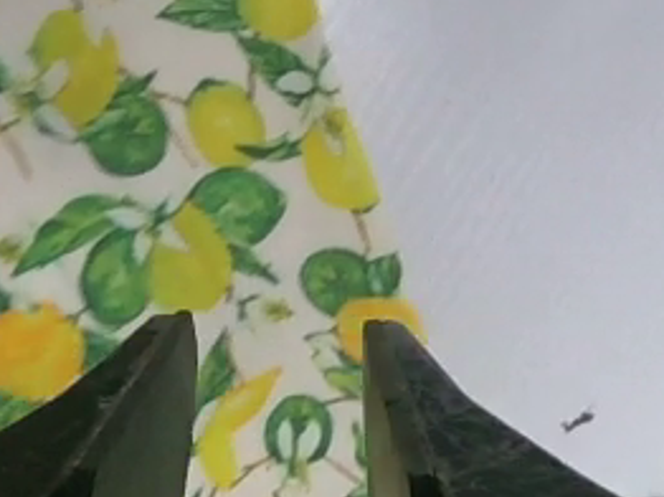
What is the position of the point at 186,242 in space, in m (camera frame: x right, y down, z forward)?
(-0.034, -0.002, 0.234)

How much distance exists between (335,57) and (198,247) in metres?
0.06

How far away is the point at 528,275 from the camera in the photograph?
290 millimetres

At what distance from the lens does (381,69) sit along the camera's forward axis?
9.92 inches

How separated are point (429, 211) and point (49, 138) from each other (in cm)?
10.4

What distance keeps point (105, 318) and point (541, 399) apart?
0.461 feet

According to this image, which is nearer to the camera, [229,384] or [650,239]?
[229,384]

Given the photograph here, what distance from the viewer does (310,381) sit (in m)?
0.26

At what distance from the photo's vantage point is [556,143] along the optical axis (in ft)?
0.94

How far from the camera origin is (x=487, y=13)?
10.44 inches

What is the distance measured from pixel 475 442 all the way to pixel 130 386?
0.129ft

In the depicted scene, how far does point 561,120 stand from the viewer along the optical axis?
0.933 feet

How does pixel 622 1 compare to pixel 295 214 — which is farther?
pixel 622 1

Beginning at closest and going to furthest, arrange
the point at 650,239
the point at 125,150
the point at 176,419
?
the point at 176,419 → the point at 125,150 → the point at 650,239

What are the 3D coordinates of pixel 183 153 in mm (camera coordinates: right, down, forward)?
(-35, -22, 231)

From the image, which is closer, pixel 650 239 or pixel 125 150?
pixel 125 150

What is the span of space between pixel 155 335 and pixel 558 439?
0.677 ft

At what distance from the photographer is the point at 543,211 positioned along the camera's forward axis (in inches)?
11.33

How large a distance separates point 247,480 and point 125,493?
6.34 inches

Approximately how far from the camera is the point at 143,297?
0.757 feet

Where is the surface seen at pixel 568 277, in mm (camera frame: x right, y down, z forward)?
(71, 9, 298)

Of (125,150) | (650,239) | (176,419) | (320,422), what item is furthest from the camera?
(650,239)

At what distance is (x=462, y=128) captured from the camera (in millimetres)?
269
